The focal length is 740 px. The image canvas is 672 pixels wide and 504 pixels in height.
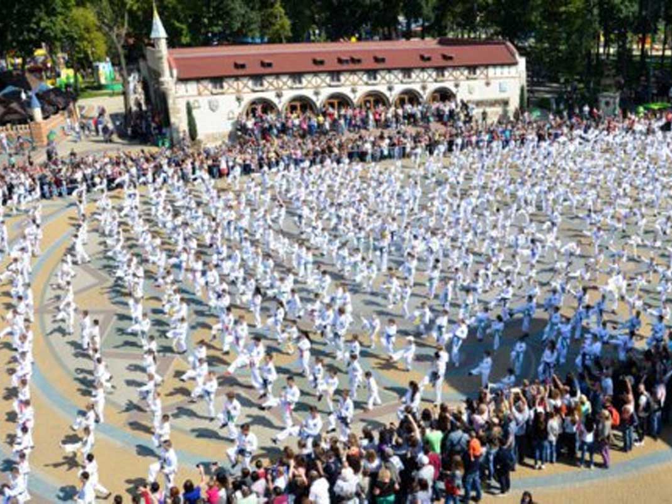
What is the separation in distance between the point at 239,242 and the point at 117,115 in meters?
41.0

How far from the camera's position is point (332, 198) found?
117 ft

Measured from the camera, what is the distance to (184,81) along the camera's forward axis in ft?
166

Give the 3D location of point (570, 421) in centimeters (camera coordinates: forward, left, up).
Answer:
(1595, -505, -364)

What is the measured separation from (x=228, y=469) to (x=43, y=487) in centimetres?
413

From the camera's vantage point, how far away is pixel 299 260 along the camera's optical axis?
89.4 feet

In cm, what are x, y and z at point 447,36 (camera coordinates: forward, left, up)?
(7684, -1156, 2238)

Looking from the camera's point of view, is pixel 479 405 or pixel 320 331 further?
pixel 320 331

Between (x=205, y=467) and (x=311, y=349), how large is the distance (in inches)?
248

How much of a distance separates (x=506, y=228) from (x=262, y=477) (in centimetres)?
1940

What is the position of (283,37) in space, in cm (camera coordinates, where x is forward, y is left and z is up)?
(6938, 497, 2015)

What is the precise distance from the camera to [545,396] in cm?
1600

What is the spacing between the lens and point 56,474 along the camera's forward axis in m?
16.8

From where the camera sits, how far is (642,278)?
24691 mm

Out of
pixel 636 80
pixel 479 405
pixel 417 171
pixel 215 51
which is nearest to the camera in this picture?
pixel 479 405

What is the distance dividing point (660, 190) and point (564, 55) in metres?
33.0

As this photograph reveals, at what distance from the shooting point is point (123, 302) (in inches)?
1033

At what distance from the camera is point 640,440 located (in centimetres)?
1701

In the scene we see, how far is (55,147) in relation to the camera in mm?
51137

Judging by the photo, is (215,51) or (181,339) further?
(215,51)

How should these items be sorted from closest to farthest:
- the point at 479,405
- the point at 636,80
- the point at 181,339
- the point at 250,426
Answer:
the point at 479,405 → the point at 250,426 → the point at 181,339 → the point at 636,80

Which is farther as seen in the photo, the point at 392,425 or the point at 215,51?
the point at 215,51

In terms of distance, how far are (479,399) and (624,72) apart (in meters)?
58.4
